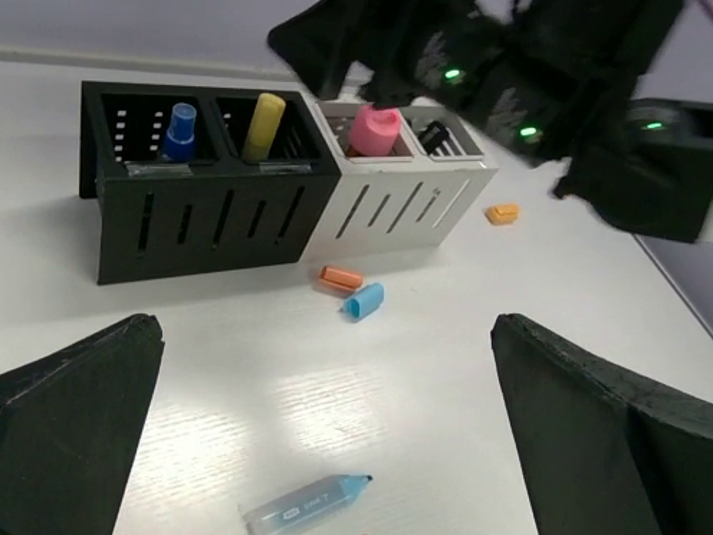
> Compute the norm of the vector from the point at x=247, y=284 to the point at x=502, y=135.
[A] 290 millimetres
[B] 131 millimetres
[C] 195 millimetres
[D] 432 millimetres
[A] 290 millimetres
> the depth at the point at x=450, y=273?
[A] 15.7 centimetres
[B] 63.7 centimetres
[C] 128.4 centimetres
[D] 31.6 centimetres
[B] 63.7 centimetres
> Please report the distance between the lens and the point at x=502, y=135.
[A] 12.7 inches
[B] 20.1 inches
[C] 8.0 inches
[A] 12.7 inches
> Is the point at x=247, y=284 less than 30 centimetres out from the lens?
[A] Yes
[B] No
[B] No
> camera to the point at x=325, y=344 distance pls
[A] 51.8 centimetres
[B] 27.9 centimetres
[A] 51.8 centimetres
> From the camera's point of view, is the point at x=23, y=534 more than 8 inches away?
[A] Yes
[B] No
[B] No
